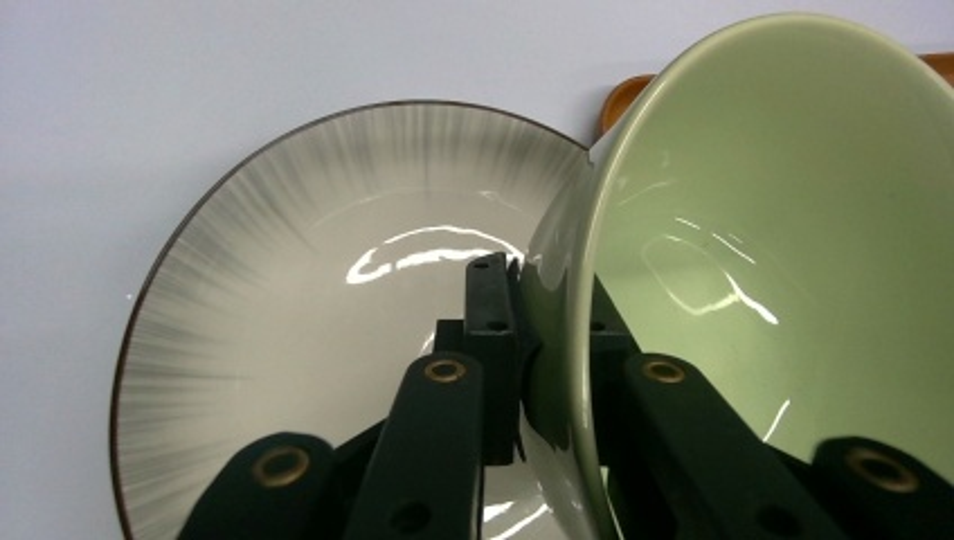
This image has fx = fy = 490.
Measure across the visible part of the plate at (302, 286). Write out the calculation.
Physical size ≈ 14.8 cm
Edge pixels: (119, 510), (466, 105)
Size in pixels = √((466 − 119)² + (510 − 105)²) = 533 px
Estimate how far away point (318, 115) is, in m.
0.177
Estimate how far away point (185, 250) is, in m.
0.131
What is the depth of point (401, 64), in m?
0.195
